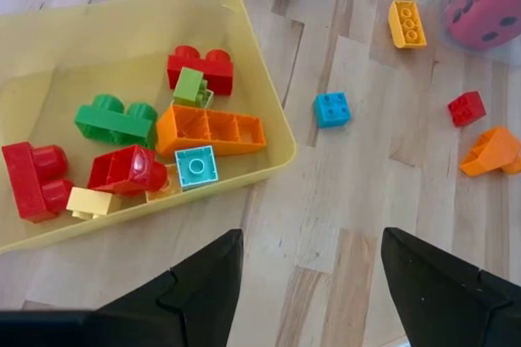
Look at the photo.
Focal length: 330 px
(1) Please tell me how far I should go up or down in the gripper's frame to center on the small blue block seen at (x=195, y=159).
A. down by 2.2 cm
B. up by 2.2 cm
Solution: A. down by 2.2 cm
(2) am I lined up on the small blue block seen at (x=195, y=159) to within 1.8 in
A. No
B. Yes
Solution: A. No
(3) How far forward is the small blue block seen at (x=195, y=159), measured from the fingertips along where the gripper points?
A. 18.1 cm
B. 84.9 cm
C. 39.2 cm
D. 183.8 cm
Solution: A. 18.1 cm
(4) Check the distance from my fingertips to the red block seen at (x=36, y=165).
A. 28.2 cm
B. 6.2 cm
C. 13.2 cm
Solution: A. 28.2 cm
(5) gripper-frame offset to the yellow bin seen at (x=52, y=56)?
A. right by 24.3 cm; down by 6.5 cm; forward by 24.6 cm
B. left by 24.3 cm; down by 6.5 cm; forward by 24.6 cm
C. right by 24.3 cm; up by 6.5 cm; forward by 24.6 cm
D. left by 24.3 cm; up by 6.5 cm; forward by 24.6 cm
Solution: D. left by 24.3 cm; up by 6.5 cm; forward by 24.6 cm
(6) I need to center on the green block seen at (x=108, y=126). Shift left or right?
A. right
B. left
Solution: B. left
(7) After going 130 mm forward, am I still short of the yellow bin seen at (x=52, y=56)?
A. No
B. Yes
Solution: B. Yes
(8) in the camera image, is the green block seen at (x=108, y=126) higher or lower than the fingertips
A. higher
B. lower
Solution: A. higher
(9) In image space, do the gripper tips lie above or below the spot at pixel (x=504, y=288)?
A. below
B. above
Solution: B. above
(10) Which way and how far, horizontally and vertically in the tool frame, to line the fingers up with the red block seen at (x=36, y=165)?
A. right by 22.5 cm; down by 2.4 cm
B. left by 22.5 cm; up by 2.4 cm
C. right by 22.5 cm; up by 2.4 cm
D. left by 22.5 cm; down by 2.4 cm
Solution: D. left by 22.5 cm; down by 2.4 cm
